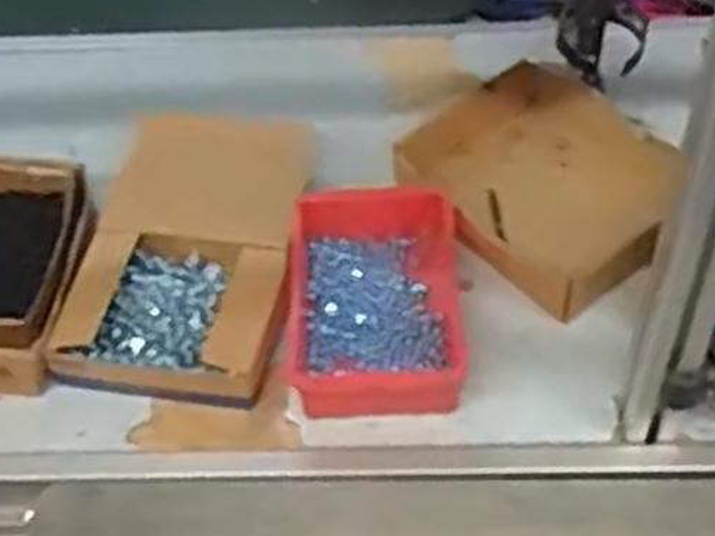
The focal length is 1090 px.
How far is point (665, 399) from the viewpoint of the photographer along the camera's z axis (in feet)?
2.484

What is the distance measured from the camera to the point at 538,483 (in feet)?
2.586

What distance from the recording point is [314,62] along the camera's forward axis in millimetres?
1135

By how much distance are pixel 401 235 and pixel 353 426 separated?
19.5 centimetres

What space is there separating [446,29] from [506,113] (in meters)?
0.164

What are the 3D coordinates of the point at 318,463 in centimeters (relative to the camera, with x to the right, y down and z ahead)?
(-2.9, 14.6, 81.2)

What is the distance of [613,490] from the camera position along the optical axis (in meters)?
0.785

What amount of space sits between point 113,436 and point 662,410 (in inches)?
16.35

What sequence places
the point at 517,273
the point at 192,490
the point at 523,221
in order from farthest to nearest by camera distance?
the point at 523,221, the point at 517,273, the point at 192,490

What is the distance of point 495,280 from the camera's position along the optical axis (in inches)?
35.56

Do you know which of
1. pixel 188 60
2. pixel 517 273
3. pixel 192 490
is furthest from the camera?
pixel 188 60

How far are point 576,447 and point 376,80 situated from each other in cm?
47.8

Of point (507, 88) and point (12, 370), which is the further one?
point (507, 88)

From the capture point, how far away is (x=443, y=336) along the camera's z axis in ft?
2.812

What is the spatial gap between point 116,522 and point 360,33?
57.2cm

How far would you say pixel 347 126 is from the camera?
1.072 meters

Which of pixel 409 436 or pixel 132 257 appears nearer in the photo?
pixel 409 436

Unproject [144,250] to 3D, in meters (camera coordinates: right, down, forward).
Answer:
(-0.179, -0.015, 0.915)

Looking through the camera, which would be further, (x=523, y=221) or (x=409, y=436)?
(x=523, y=221)

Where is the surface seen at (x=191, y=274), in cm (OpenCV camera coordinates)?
(-13.9, 0.5, 91.1)

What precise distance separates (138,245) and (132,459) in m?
0.186

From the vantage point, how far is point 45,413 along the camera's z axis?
0.856 metres

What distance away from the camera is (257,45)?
1.139 meters
